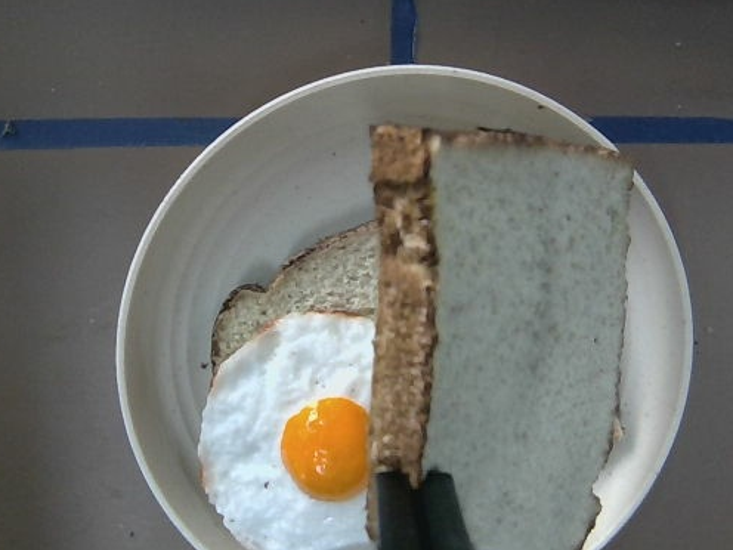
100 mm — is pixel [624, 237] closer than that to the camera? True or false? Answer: false
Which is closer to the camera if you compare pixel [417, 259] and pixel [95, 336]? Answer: The nearer one is pixel [417, 259].
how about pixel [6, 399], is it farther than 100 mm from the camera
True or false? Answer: true
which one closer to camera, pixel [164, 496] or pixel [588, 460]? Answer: That's pixel [588, 460].
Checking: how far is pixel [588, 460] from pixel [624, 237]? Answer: It comes to 62 mm.
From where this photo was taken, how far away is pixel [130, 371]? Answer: 229 mm, roughly.
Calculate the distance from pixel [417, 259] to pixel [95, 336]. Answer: Estimated: 158 mm.
